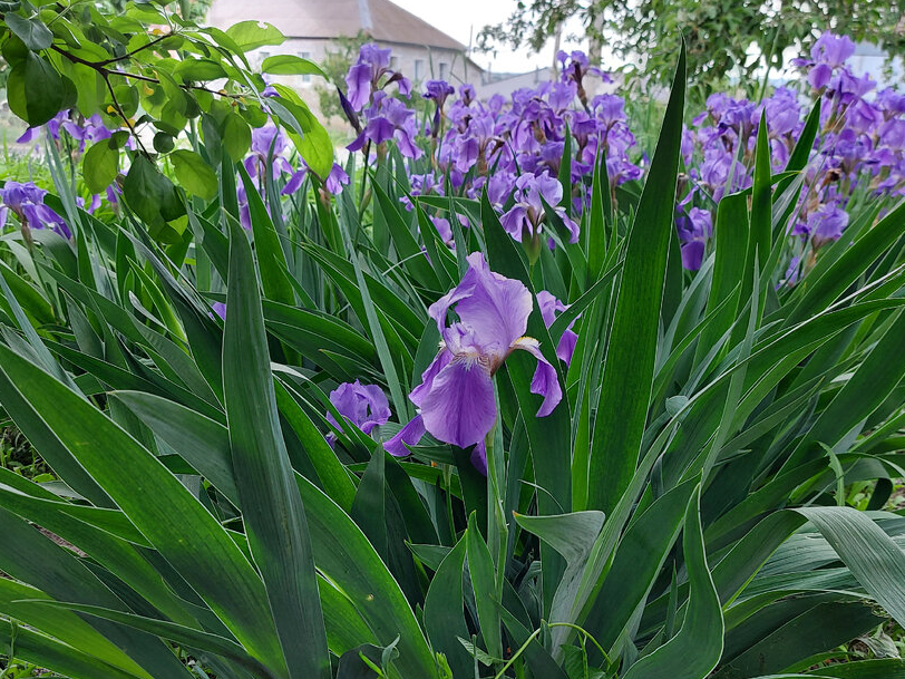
[INFO] the purple iris flower at (474,359) max extent: 12.0cm
[INFO] the purple iris flower at (474,359) depth value: 62.8cm
